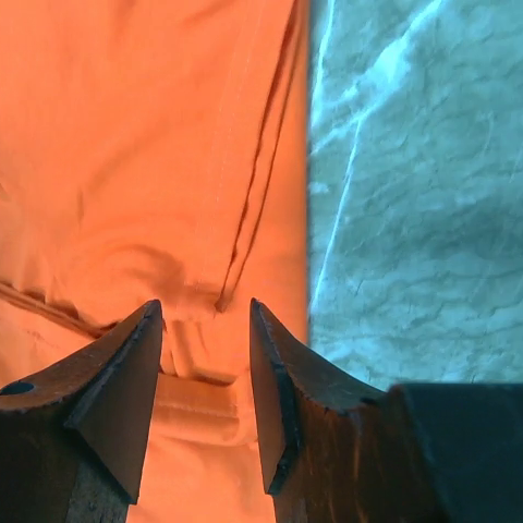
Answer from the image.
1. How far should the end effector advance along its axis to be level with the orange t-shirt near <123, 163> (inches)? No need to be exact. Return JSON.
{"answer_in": 3}
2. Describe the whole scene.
A piece of orange fabric with folds and stitched edges covers the left side of the view, lying on a grey-green marbled surface. Two dark gripper fingers reach in from the bottom, held apart over the cloth.
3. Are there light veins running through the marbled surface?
Yes, the marbled surface has pale veins running through it.
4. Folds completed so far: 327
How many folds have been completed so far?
327 folds have been completed so far.
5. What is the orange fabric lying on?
A marbled, grey-green surface.
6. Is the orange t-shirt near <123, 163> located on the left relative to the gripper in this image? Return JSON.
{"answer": true}
